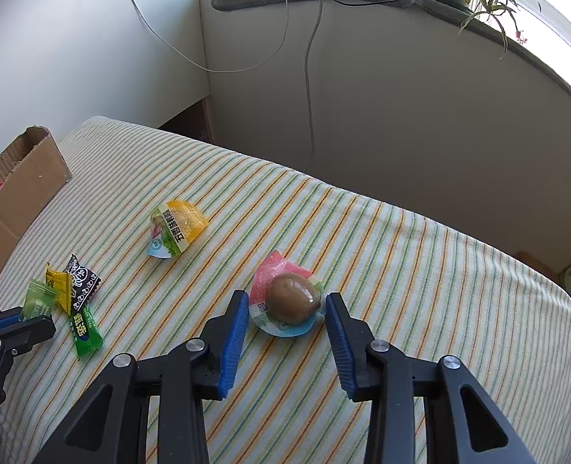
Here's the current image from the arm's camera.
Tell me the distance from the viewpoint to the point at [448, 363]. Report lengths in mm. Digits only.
61
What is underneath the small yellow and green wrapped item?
The striped cloth is underneath it.
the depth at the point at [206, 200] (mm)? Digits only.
171
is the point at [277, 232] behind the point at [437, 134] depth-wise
No.
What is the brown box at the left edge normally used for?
It is normally used for storing or carrying things.
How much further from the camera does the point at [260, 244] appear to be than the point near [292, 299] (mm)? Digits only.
40
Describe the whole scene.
A black gripper reaches over a surface covered with striped cloth, with a small item that has a round brown top between its fingers. Several small, colourful wrapped items lie to the left, near part of a brown box and another piece of black equipment at the edge. Plain grey panels stand behind the surface, with thin cables hanging in front of them.
